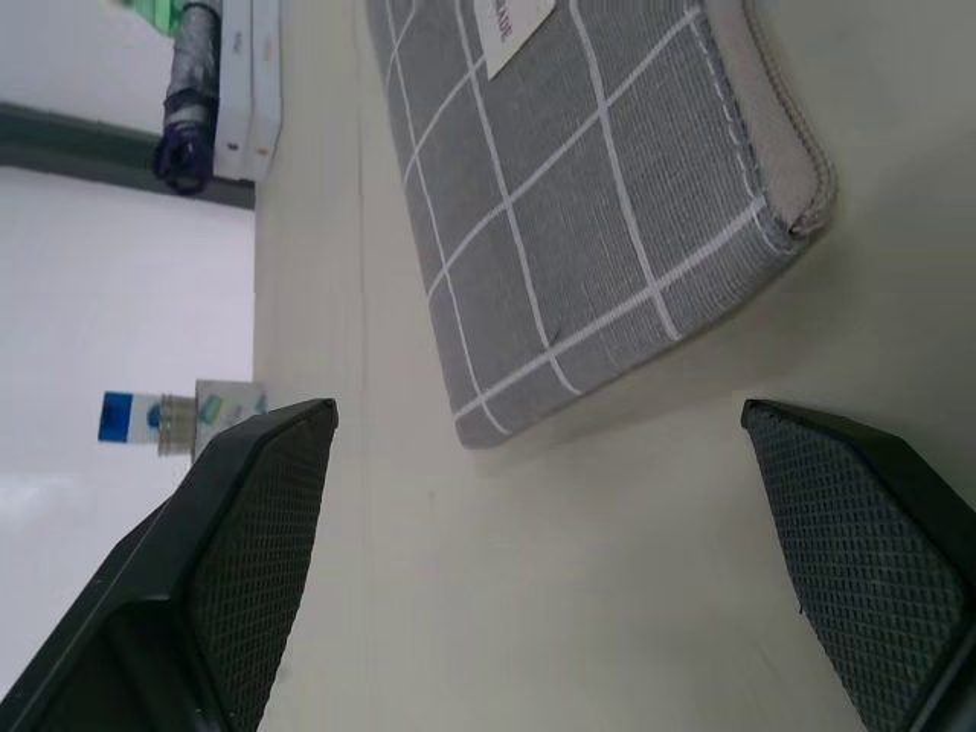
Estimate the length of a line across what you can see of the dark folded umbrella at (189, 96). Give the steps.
True size ≈ 5.0 cm
Edges: (166, 95), (219, 99)
Apparent size = sqrt((219 - 166)^2 + (99 - 95)^2) = 53 px
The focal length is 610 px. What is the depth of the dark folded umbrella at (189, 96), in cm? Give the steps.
Distance = focal length * true size / apparent size = 610 * 5.0 / 53 = 57.5 cm
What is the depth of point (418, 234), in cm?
19.3
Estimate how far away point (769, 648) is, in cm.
9.4
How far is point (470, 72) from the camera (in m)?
0.16
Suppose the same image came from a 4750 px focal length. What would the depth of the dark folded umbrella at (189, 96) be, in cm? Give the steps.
Distance = focal length * true size / apparent size = 4750 * 5.0 / 53 = 448.1 cm
